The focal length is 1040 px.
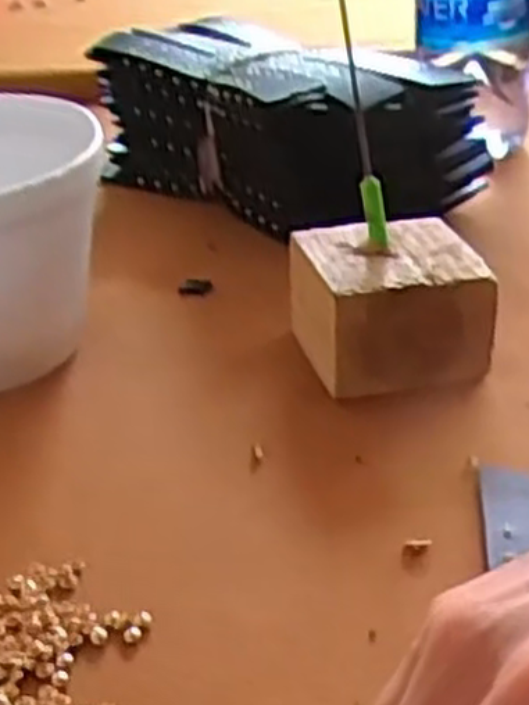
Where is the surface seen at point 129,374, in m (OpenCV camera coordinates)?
(-0.053, 0.009, 0.408)

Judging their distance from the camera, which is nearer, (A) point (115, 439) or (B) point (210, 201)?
(A) point (115, 439)

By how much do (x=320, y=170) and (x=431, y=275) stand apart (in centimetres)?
13.0

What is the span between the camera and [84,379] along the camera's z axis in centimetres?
40.4

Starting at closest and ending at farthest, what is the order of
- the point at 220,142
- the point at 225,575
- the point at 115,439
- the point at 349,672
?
the point at 349,672 → the point at 225,575 → the point at 115,439 → the point at 220,142

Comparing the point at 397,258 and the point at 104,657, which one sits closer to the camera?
the point at 104,657

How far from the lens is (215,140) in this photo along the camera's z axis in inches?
21.80

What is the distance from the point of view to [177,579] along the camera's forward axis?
0.295 meters

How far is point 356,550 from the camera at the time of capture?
0.995 feet

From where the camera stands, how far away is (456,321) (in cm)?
37.6

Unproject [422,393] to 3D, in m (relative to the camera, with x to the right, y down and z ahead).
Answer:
(0.058, 0.015, 0.383)

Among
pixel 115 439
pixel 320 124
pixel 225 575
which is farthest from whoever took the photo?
pixel 320 124

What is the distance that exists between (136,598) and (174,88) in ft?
1.121

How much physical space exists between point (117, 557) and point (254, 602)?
0.151ft

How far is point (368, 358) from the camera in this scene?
14.74 inches

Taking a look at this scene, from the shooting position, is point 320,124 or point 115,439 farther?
point 320,124

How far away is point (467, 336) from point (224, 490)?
110 millimetres

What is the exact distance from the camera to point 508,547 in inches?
11.72

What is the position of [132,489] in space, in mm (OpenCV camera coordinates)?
(-43, 45, 336)

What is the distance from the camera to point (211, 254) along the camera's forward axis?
0.507 meters

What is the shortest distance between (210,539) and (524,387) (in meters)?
0.139

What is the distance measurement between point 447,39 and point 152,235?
20.1 cm

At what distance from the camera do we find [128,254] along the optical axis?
0.505 metres
